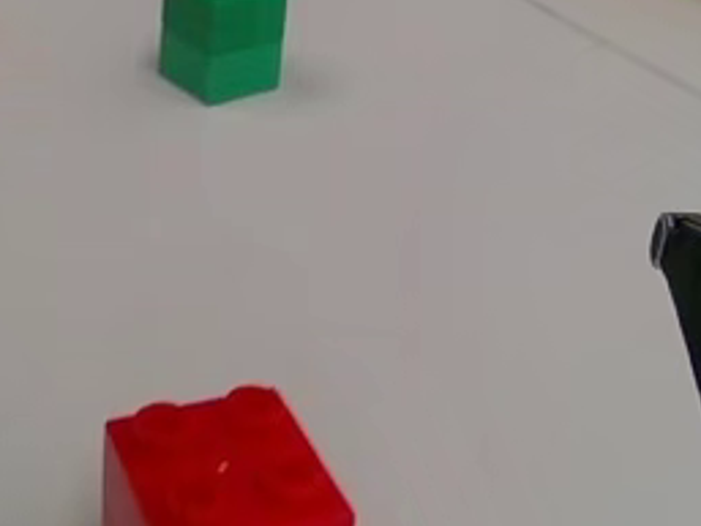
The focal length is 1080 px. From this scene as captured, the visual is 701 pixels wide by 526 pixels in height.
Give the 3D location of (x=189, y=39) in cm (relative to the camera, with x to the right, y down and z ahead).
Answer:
(-5.3, -7.5, 35.1)

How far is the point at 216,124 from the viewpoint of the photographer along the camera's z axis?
34.3 cm

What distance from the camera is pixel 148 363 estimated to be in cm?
23.8

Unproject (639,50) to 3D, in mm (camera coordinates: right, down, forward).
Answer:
(116, -86, 442)

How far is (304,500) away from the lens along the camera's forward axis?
167 millimetres

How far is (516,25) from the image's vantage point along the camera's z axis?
450mm

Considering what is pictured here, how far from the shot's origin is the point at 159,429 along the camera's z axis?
0.174 m

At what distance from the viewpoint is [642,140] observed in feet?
1.222

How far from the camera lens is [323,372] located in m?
0.245

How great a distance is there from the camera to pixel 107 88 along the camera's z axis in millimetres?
353

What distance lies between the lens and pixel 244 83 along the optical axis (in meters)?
0.360

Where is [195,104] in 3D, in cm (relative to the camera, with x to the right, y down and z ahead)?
(-5.1, -5.3, 35.2)
